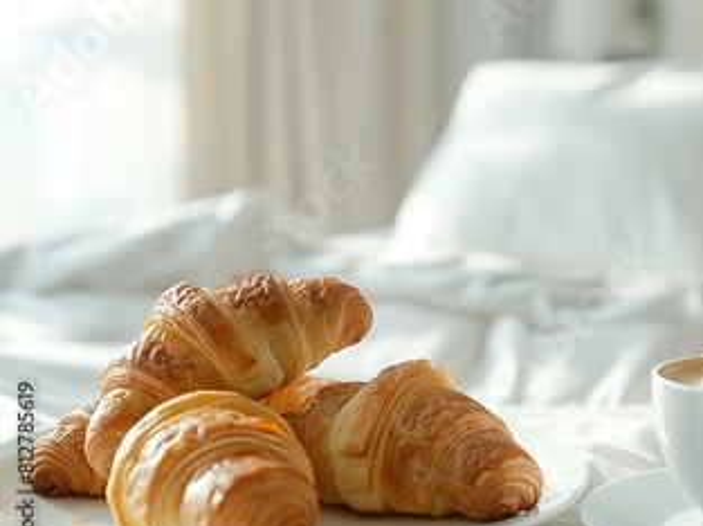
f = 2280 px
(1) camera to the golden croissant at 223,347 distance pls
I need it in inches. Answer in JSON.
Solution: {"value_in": 34.3}
